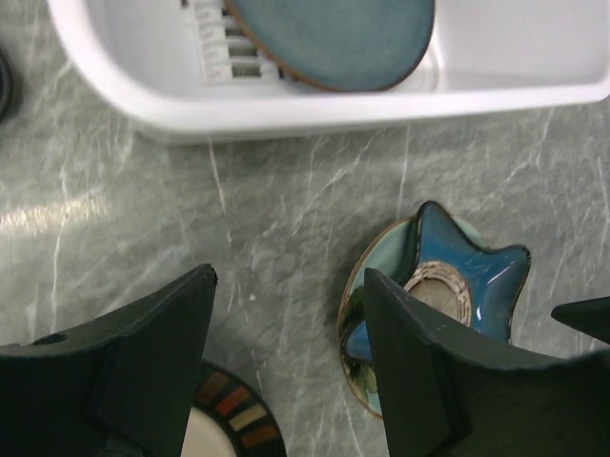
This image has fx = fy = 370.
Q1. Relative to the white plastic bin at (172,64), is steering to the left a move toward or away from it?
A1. Toward

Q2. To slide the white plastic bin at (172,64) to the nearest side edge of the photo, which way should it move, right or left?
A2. Left

